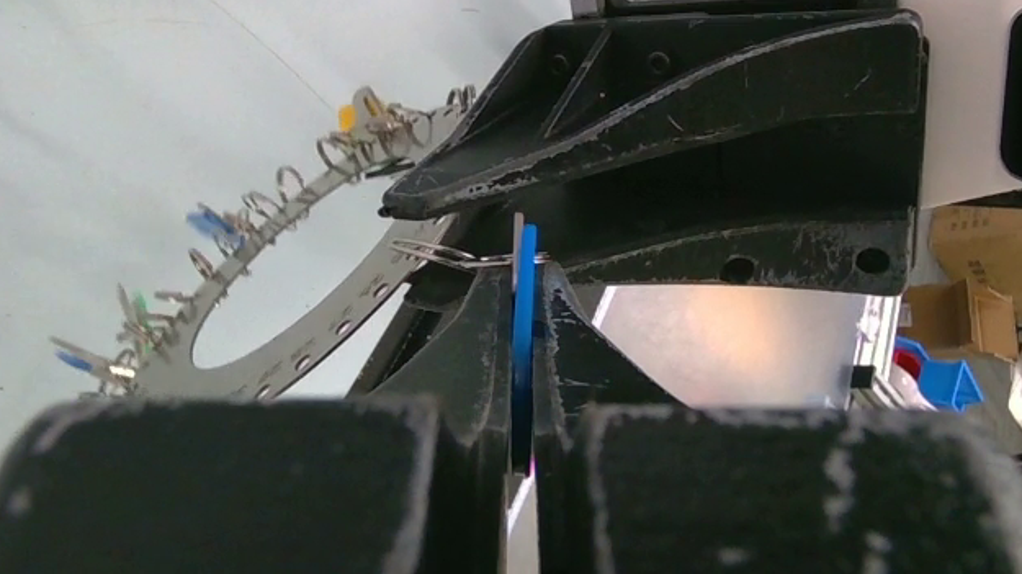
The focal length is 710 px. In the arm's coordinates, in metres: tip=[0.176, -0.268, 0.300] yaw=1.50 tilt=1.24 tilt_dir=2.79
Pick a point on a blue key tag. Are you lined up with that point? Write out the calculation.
Blue key tag: pixel (524, 314)
Going straight down, the gripper lands at: (172, 337)
Gap right in the picture ~ -0.025 m (as if seen from straight overhead; perspective puts the point's pixel right of the landing spot)
Gap up in the picture ~ -0.012 m (as if seen from straight overhead; perspective puts the point's pixel above the landing spot)
Picture right, in the arm's axes = (cos(yaw), sin(yaw)) = (cos(1.50), sin(1.50)) = (0.071, 0.997)
Picture up, in the arm's axes = (-sin(yaw), cos(yaw)) = (-0.997, 0.071)
Move = gap right * picture right + gap up * picture up = -0.025 * (0.071, 0.997) + (-0.012) * (-0.997, 0.071) = (0.010, -0.026) m
Target = tip + move = (0.176, -0.268) + (0.010, -0.026) = (0.186, -0.294) m
Distance to move = sqrt(0.010**2 + (-0.026)**2) = 0.028 m
Lined up (within 0.02 m)? 0.028 >= 0.02, so no
